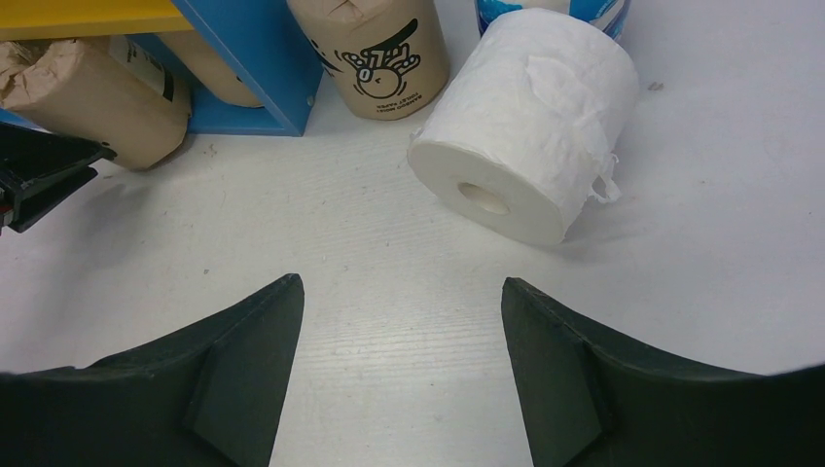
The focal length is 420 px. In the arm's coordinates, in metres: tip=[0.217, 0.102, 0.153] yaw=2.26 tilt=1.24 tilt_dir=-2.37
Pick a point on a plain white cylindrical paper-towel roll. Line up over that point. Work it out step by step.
Plain white cylindrical paper-towel roll: at (514, 141)
Where the gripper would land: (460, 337)
Error right in the picture: about 0.046 m
Error up in the picture: about 0.084 m
Picture right, in the arm's axes = (cos(yaw), sin(yaw)) = (cos(2.26), sin(2.26)) = (-0.636, 0.772)
Picture up, in the arm's axes = (-sin(yaw), cos(yaw)) = (-0.772, -0.636)
Move = error right * picture right + error up * picture up = 0.046 * (-0.636, 0.772) + 0.084 * (-0.772, -0.636) = (-0.094, -0.018) m
Target = tip + move = (0.217, 0.102) + (-0.094, -0.018) = (0.123, 0.084) m
Length of the move = sqrt((-0.094)^2 + (-0.018)^2) = 0.096 m
Lined up already (within 0.02 m)? 0.096 >= 0.02, so no
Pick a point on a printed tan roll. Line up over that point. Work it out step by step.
Printed tan roll: at (376, 38)
Where the gripper would land: (460, 337)
Error right in the picture: about -0.036 m
Error up in the picture: about 0.191 m
Picture right, in the arm's axes = (cos(yaw), sin(yaw)) = (cos(2.26), sin(2.26)) = (-0.636, 0.772)
Picture up, in the arm's axes = (-sin(yaw), cos(yaw)) = (-0.772, -0.636)
Move = error right * picture right + error up * picture up = -0.036 * (-0.636, 0.772) + 0.191 * (-0.772, -0.636) = (-0.125, -0.149) m
Target = tip + move = (0.217, 0.102) + (-0.125, -0.149) = (0.092, -0.047) m
Length of the move = sqrt((-0.125)^2 + (-0.149)^2) = 0.194 m
Lined up already (within 0.02 m)? 0.194 >= 0.02, so no
